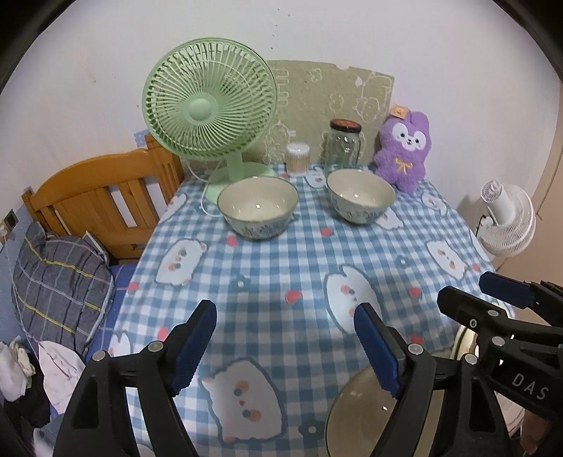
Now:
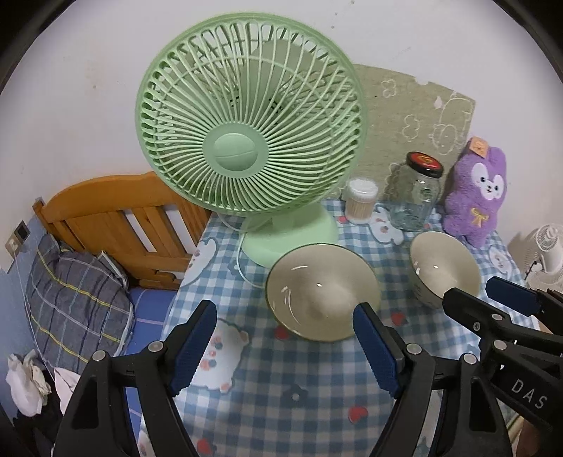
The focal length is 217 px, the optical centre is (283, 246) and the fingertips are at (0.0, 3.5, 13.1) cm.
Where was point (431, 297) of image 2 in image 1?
[344, 205]
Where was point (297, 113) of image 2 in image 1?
[236, 89]
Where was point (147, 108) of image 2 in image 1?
[152, 88]
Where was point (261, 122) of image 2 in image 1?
[215, 93]
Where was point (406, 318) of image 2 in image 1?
[333, 231]
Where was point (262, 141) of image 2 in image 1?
[215, 103]
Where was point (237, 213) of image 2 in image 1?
[200, 154]
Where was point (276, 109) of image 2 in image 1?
[224, 88]
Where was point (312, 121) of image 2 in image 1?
[243, 92]
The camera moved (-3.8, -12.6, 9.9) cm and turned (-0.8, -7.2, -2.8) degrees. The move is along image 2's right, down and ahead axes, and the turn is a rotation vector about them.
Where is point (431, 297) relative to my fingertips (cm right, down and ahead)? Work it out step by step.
Match in image 1: (344, 205)
Lens distortion: too large to triangulate
Depth by eye ≈ 21.3 cm
Right of the camera ≈ 17.8 cm
Down from the camera ≈ 6.3 cm
From the fingertips = (right, down, depth) − fingertips = (17.8, 6.3, 21.3) − (0.0, 3.5, 13.1) = (17.8, 2.8, 8.2) cm
Between the fingers? no
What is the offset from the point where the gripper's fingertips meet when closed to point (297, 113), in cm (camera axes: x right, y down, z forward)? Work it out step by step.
Match in image 1: (236, 89)
Lens distortion: too large to triangulate
Depth by eye ≈ 12.9 cm
Right of the camera ≈ 1.0 cm
Down from the camera ≈ -9.2 cm
From the fingertips = (right, down, depth) − fingertips = (1.0, -9.2, 12.9) − (0.0, 3.5, 13.1) = (1.0, -12.7, -0.2) cm
Between the fingers? no
